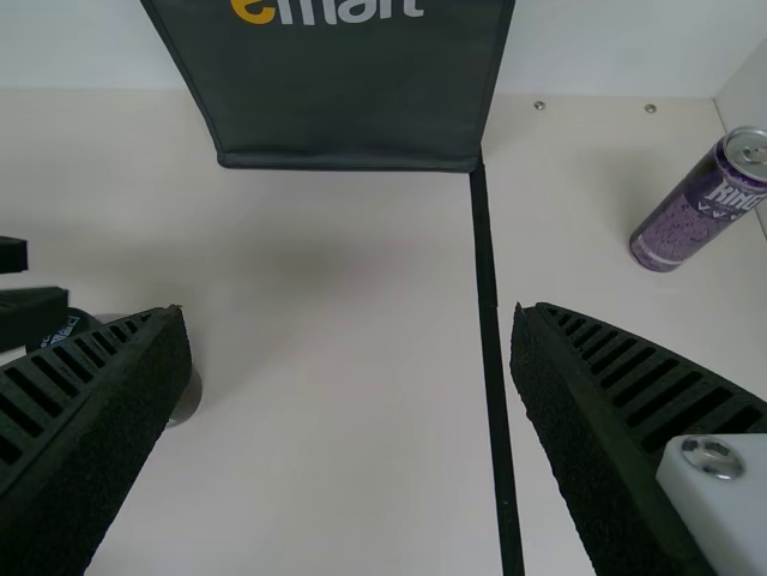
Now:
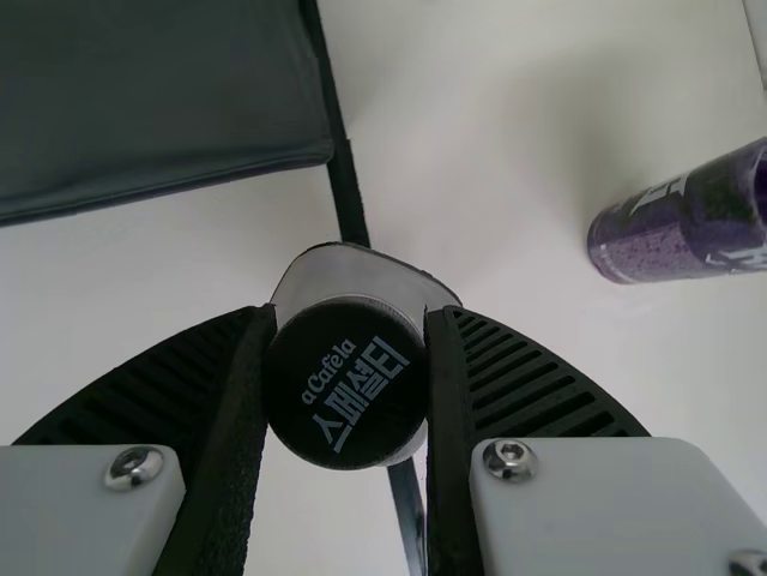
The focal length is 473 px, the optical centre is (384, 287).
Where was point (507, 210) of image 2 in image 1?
[578, 217]
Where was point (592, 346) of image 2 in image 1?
[632, 304]
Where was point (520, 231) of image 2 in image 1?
[586, 229]
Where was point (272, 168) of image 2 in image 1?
[436, 169]
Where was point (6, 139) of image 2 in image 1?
[335, 99]
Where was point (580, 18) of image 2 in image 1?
[628, 131]
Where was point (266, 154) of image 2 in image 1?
[437, 158]
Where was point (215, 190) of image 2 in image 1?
[400, 175]
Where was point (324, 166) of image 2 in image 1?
[467, 174]
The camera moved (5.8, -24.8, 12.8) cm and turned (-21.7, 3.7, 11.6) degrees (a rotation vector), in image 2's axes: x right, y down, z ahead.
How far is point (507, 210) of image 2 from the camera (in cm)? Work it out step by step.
In image 1: (578, 217)
Lens distortion: small
With the camera's turn undone = (578, 217) rotated by (21.7, -3.7, -11.6) degrees = (531, -24)
Shift in y = -24 - 210 = -234 px
Pixels from centre = -24 - 287 = -311 px
Depth = (focal length * move down - pixels from centre * move ahead) / shift = (473 * (-24.8) - (-311) * 12.8) / (-234) = (-11730.4 - (-3980.8)) / (-234) = -7749.6 / (-234) = 33.1 cm
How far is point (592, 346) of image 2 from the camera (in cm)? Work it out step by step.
In image 1: (632, 304)
Lens distortion: small
With the camera's turn undone = (632, 304) rotated by (21.7, -3.7, -11.6) degrees = (592, 70)
Shift in y = 70 - 346 = -276 px
Pixels from centre = 70 - 287 = -217 px
Depth = (focal length * move down - pixels from centre * move ahead) / shift = (473 * (-24.8) - (-217) * 12.8) / (-276) = (-11730.4 - (-2777.6)) / (-276) = -8952.8 / (-276) = 32.4 cm
